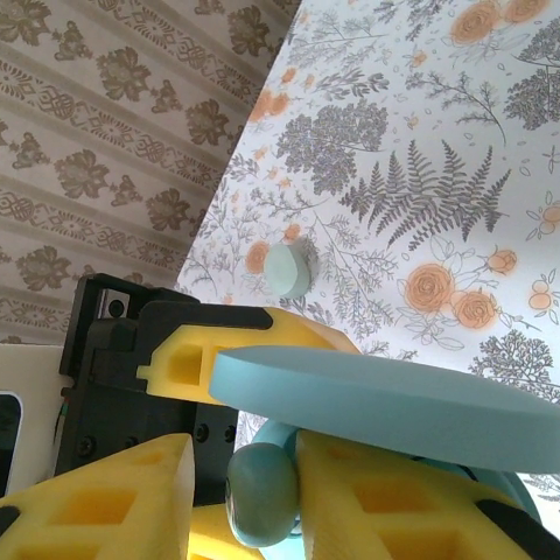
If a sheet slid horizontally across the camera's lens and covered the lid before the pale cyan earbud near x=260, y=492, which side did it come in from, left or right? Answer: Right
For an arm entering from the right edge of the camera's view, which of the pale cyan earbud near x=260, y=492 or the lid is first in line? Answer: The lid
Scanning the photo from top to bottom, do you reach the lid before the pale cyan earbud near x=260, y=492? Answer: Yes
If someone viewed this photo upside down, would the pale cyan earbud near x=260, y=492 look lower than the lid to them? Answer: No
